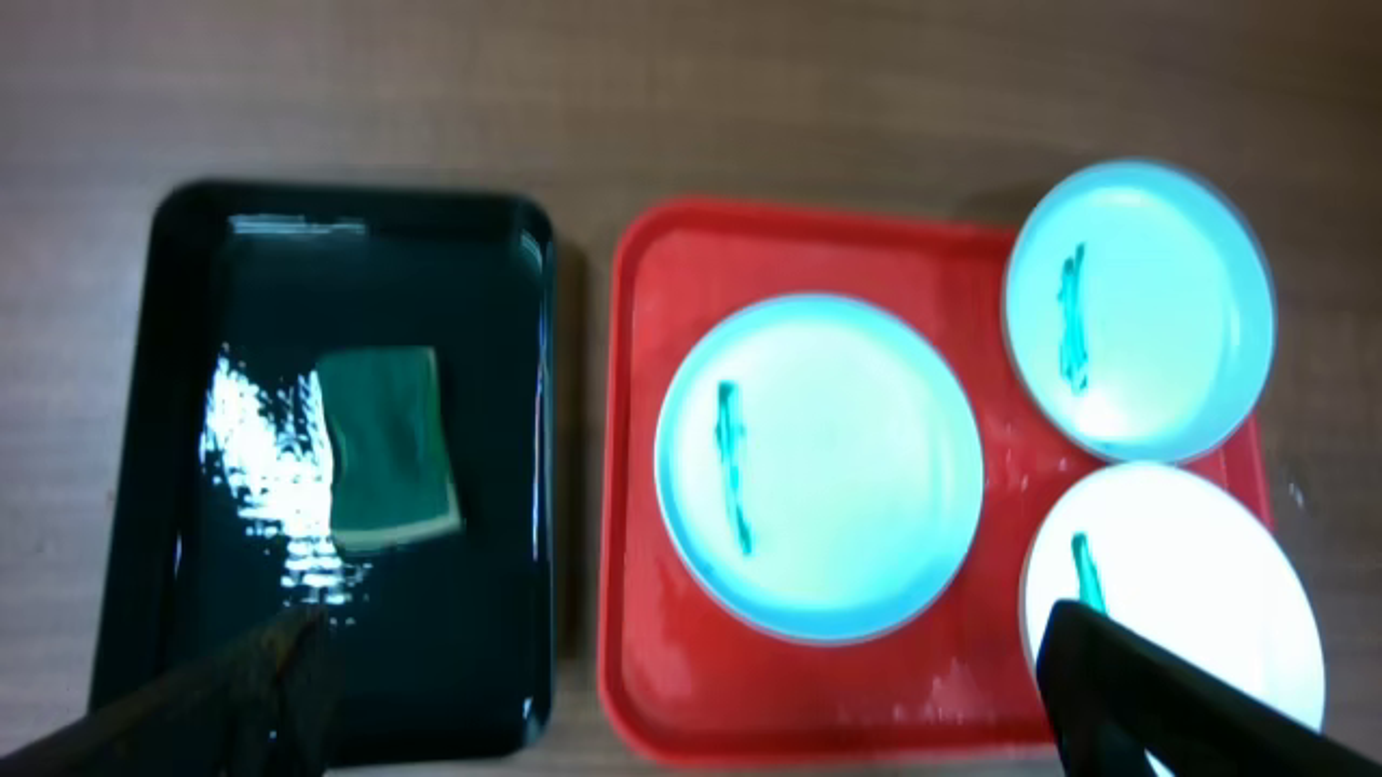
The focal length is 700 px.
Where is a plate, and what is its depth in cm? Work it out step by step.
Location: (817, 460)
Edge pixels: (818, 296), (818, 642)
Size in pixels = 642 - 296 = 346 px
Physical size ≈ 18.6 cm
Distance = focal length × physical size / size in pixels = 700 × 18.6 / 346 = 37.6 cm
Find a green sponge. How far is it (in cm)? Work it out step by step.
Location: (396, 508)
Edge pixels: (381, 349), (398, 545)
Size in pixels = √((398 - 381)² + (545 - 349)²) = 197 px
Physical size ≈ 9.3 cm
Distance = focal length × physical size / size in pixels = 700 × 9.3 / 197 = 33.0 cm
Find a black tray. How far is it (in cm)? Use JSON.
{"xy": [305, 270], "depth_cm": 36.3}
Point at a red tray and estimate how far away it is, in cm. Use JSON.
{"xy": [726, 698], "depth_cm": 36.0}
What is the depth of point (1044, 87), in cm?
48.1
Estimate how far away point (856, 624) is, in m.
0.370
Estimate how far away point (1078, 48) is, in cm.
49.4
